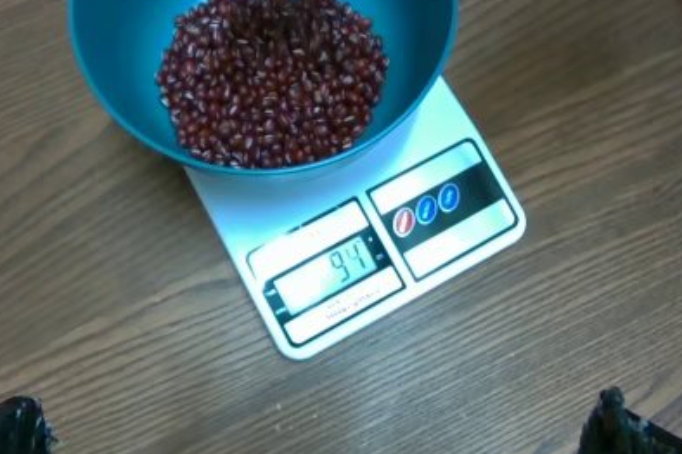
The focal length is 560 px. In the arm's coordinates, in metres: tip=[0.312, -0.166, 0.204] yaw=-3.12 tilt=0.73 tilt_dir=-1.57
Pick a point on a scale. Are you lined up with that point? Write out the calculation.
Scale: at (364, 267)
Spot straight below the gripper: (312, 404)
Offset right in the picture ≈ 0.027 m
Offset up in the picture ≈ 0.070 m
Picture right, in the arm's axes = (cos(yaw), sin(yaw)) = (cos(-3.12), sin(-3.12)) = (-1.000, -0.022)
Picture up, in the arm's axes = (-sin(yaw), cos(yaw)) = (0.022, -1.000)
Move = offset right × picture right + offset up × picture up = 0.027 × (-1.000, -0.022) + 0.070 × (0.022, -1.000) = (-0.025, -0.071) m
New position = tip + move = (0.312, -0.166) + (-0.025, -0.071) = (0.287, -0.237) m
Distance to move = √((-0.025)² + (-0.071)²) = 0.075 m
Lined up (within 0.02 m)? 0.075 ≥ 0.02, so no
